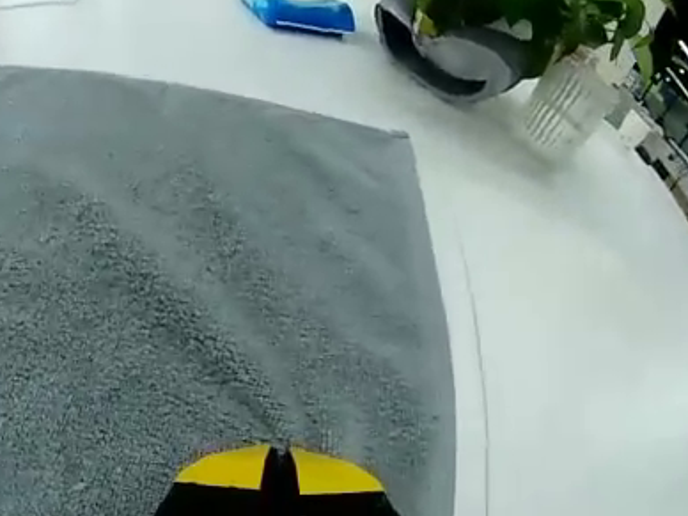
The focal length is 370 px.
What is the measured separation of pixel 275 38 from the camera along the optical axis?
341 mm

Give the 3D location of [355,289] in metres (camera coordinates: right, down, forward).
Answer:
(0.005, 0.014, 0.163)

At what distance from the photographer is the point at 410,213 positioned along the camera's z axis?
0.21 meters

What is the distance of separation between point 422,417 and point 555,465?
0.289 feet

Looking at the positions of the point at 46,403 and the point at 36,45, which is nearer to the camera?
the point at 46,403

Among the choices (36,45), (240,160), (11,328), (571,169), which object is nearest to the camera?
(11,328)

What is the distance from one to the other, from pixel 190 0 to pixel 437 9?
313 mm

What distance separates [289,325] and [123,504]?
0.299ft

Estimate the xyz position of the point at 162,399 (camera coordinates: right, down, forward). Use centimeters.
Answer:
(-6.0, 4.8, 10.9)

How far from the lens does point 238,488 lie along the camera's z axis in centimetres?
7.5

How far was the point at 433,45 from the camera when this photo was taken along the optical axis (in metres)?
0.35

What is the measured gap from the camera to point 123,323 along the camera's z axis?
0.12 meters

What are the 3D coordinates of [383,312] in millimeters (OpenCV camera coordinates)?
(18, 24, 162)

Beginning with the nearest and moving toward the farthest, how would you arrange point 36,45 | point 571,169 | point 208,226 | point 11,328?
point 11,328 → point 208,226 → point 36,45 → point 571,169

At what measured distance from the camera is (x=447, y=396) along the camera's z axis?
149 mm

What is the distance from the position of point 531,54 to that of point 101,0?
51.7 centimetres

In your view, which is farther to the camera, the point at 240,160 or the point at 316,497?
the point at 240,160

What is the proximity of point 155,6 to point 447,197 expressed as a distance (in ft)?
1.34

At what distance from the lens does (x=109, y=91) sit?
20.3 centimetres

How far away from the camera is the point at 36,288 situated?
4.40 inches

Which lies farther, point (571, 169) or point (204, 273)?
point (571, 169)

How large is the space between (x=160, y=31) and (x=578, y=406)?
1.496 feet

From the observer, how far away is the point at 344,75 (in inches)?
12.63
